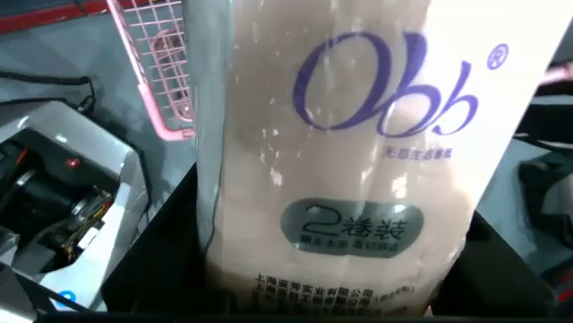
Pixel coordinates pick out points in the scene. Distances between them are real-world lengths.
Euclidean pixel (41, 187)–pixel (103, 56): 426 mm
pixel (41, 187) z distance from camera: 782 mm
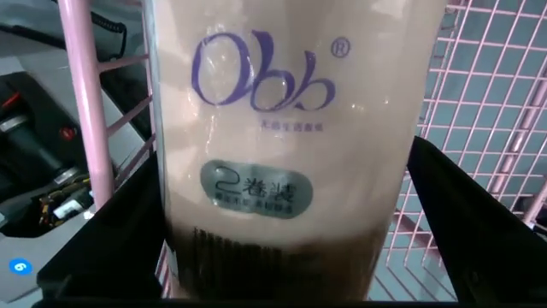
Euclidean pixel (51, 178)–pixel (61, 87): 220 mm
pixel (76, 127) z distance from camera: 572 mm
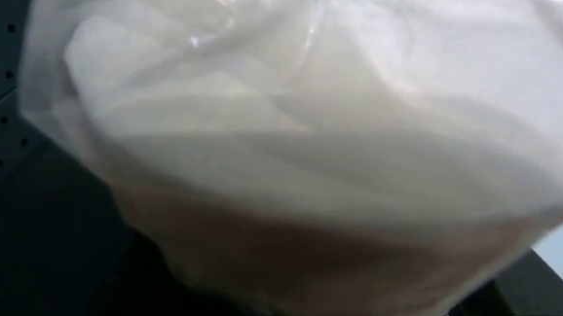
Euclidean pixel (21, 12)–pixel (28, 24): 10 mm
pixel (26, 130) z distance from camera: 264 mm
